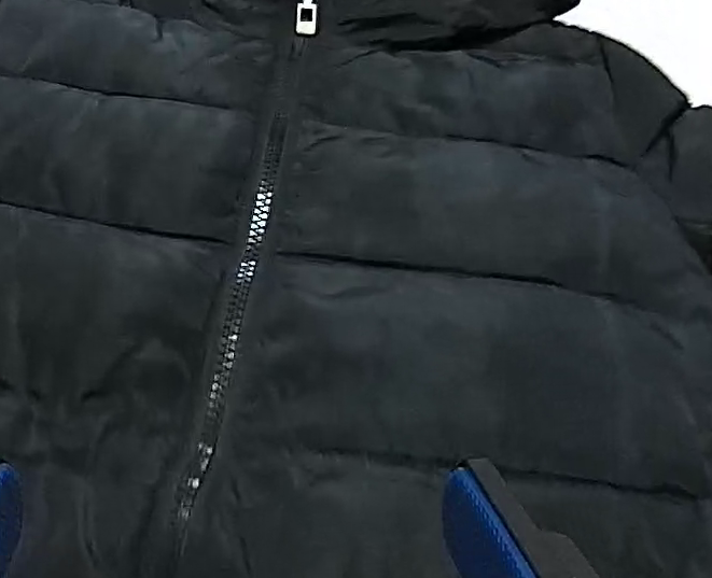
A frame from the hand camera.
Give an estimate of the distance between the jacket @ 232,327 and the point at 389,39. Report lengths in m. ~0.181 metres
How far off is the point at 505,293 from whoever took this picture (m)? ~0.226 metres
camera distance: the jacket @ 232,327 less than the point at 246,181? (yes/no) Yes
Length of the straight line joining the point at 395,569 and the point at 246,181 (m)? ~0.150 metres
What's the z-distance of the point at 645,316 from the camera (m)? ~0.228 metres
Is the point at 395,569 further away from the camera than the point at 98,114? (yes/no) No
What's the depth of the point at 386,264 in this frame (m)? ~0.230 metres
